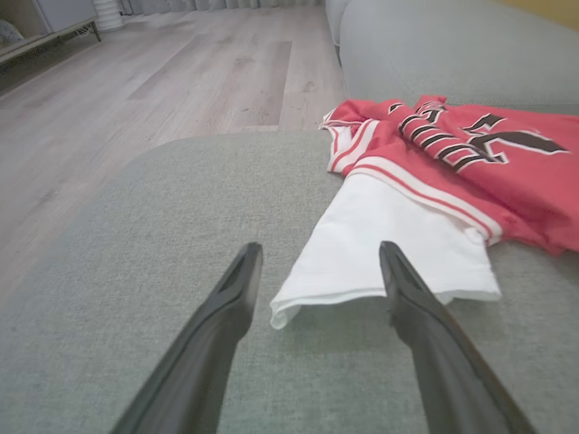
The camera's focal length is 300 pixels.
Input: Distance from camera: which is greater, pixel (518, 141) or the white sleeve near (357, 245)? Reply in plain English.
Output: Looks like pixel (518, 141).
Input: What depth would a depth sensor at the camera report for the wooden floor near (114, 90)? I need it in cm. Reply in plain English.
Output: 152.1 centimeters or so.
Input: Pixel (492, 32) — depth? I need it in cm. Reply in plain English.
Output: The depth is 57.0 centimeters.
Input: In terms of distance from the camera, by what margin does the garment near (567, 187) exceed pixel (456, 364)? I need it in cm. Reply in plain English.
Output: 10.0 centimeters, approximately.
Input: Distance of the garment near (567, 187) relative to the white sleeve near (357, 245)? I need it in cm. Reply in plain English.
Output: Somewhere around 13.4 centimeters.
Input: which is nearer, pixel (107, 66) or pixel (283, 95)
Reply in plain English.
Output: Pixel (283, 95), by the look of it.
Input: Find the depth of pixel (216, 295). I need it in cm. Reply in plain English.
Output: Looks like 8.2 centimeters.
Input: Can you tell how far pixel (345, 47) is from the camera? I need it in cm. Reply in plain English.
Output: That's 109.7 centimeters.
